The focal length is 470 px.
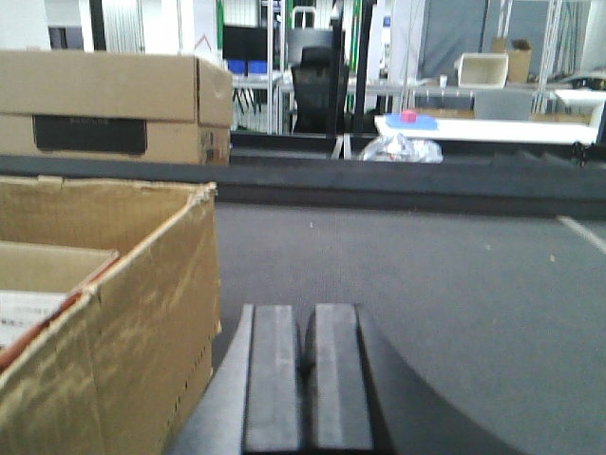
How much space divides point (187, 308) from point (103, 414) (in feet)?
0.42

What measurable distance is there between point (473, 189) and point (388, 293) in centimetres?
40.9

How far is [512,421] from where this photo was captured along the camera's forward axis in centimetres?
42.2

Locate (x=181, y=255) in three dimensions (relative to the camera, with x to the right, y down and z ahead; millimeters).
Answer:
(-87, 20, 338)

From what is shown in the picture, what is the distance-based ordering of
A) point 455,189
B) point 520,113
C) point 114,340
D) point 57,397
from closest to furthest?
1. point 57,397
2. point 114,340
3. point 455,189
4. point 520,113

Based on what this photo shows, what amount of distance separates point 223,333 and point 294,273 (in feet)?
0.57

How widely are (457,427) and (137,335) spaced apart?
0.23m

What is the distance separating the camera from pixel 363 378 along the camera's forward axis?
8.8 centimetres

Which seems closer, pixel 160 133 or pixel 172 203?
pixel 172 203

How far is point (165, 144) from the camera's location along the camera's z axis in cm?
97.3

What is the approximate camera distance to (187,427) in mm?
75

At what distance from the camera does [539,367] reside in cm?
49.2

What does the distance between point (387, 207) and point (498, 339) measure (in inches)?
18.04

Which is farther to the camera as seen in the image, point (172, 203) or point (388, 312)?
point (388, 312)

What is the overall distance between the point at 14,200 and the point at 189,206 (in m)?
0.20

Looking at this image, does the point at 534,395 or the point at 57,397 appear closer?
the point at 57,397

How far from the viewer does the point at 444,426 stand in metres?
0.07

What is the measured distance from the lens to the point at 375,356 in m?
0.09

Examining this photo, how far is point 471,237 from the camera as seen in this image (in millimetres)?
823

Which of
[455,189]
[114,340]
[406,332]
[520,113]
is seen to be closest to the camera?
[114,340]

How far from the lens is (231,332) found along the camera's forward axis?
543mm

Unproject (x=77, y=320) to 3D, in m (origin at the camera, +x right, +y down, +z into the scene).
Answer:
(-0.097, 0.040, 0.206)

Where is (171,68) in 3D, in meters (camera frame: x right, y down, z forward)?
(-0.261, -0.315, 0.927)
